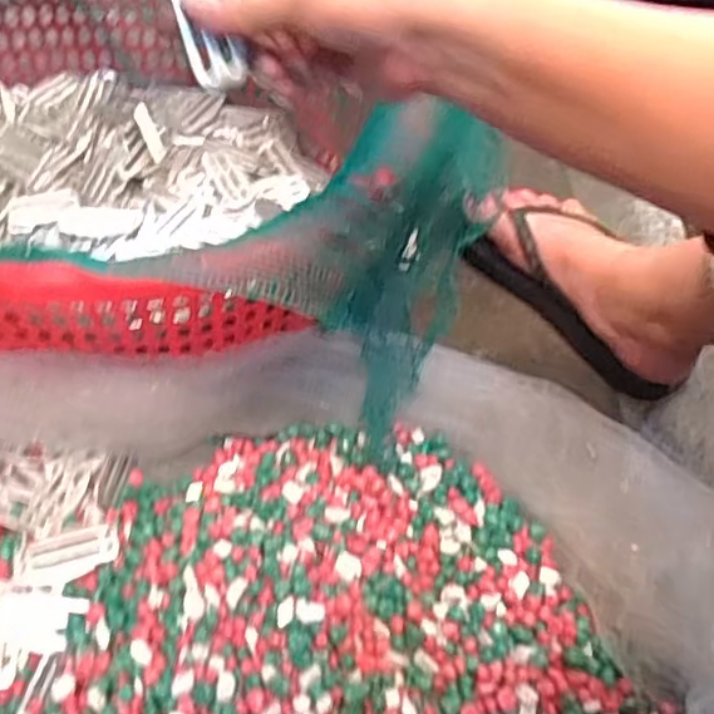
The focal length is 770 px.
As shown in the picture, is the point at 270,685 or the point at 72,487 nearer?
the point at 270,685

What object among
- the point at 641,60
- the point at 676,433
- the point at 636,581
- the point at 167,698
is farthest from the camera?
the point at 676,433

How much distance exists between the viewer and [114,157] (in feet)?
2.110

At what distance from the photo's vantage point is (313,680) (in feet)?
1.573

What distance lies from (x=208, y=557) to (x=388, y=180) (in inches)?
10.35

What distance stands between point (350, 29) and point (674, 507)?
377 mm

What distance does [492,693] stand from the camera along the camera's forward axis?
0.496 metres

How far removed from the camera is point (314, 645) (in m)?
0.493

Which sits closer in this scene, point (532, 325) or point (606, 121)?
point (606, 121)

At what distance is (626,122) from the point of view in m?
0.300

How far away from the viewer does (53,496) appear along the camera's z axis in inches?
20.32

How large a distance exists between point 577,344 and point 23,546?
448 millimetres

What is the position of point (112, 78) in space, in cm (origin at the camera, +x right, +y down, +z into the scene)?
(-23.8, -27.2, 70.6)

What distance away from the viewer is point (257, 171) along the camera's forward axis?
66.0 cm

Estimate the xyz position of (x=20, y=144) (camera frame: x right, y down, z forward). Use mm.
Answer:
(-304, -192, 652)

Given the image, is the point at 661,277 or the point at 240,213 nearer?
the point at 661,277

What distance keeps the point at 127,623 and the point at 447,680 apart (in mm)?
199

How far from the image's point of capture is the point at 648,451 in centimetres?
55.7

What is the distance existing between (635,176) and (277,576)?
32.2cm

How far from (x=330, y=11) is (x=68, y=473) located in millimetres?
372

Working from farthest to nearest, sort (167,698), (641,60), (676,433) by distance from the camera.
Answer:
(676,433) → (167,698) → (641,60)

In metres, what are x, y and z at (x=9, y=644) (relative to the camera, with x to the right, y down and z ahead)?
(-0.212, 0.174, 0.466)

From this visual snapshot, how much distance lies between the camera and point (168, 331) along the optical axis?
1.667ft
